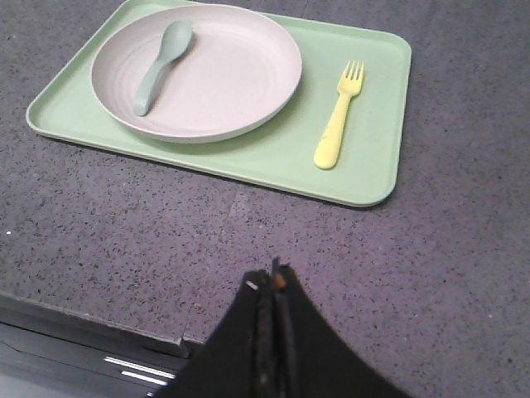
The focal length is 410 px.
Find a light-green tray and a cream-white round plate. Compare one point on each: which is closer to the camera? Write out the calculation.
Light-green tray: pixel (271, 157), depth ≈ 39.6 cm
Cream-white round plate: pixel (238, 72), depth ≈ 47.0 cm
Depths: 39.6 < 47.0
Closer to the camera: light-green tray
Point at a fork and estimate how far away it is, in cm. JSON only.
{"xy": [350, 82], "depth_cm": 45.4}
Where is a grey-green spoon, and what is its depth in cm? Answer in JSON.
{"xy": [177, 35], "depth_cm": 49.4}
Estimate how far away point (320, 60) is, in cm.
48.4
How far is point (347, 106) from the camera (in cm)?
43.1
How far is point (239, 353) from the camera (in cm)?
7.3
